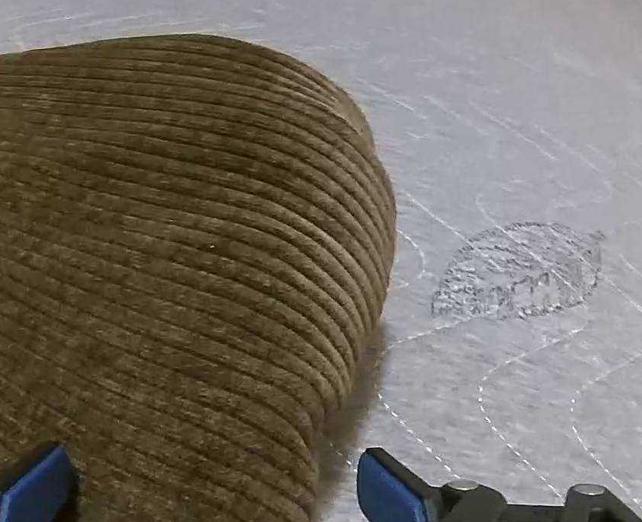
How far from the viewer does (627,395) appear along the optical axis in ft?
0.91

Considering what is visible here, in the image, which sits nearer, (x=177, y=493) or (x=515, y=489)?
(x=177, y=493)

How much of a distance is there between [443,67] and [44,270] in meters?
0.45

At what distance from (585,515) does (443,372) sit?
189 millimetres

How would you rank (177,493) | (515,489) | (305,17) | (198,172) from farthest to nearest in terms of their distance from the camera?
1. (305,17)
2. (515,489)
3. (198,172)
4. (177,493)

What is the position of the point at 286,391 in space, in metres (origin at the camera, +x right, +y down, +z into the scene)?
(-0.009, 0.037, 0.158)

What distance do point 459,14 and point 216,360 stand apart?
0.62m

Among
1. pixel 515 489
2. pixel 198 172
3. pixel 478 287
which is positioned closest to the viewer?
pixel 198 172

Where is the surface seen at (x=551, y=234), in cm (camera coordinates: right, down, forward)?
(15.7, -2.1, 36.2)

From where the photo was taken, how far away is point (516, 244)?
0.35 metres

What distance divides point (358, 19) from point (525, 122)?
21.8cm

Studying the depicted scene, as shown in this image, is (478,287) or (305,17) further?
(305,17)

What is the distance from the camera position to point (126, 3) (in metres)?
0.54

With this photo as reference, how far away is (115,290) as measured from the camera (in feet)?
0.54

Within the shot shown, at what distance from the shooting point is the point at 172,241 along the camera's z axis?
173 mm

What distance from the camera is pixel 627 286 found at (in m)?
0.34

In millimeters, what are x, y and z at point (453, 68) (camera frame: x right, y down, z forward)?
(132, -185, 520)

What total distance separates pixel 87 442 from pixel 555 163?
406 mm

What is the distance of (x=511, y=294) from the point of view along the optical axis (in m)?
0.32

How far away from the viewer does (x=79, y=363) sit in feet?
0.51

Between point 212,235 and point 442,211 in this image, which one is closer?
point 212,235

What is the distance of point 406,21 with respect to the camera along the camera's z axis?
1.947 feet

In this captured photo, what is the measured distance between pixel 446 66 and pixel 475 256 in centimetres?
26.6
